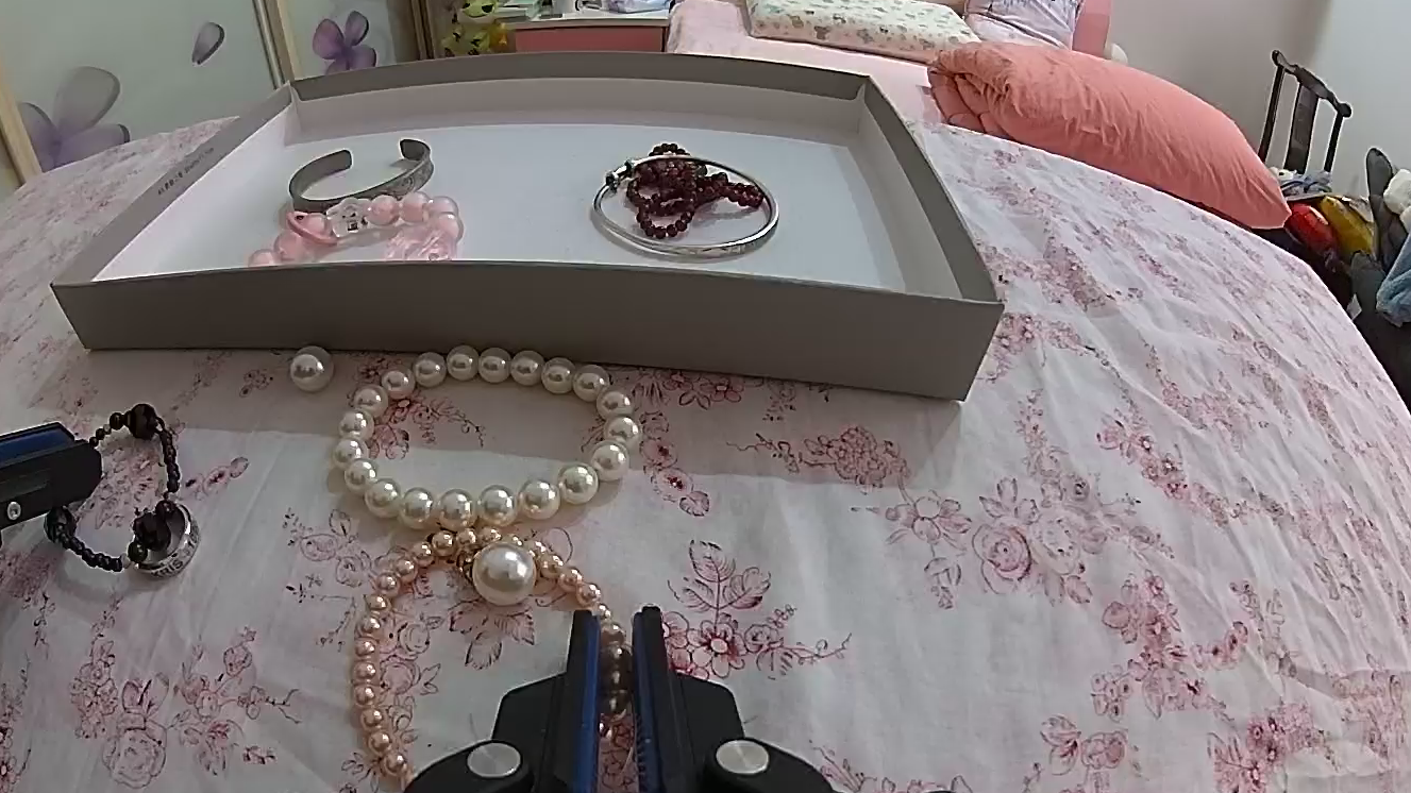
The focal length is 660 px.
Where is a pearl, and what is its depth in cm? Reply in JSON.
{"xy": [502, 572], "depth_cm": 13.3}
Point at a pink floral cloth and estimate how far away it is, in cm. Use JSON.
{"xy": [1146, 595], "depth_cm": 12.7}
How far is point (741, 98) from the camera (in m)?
0.29
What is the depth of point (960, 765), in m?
0.11
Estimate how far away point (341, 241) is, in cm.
23.0
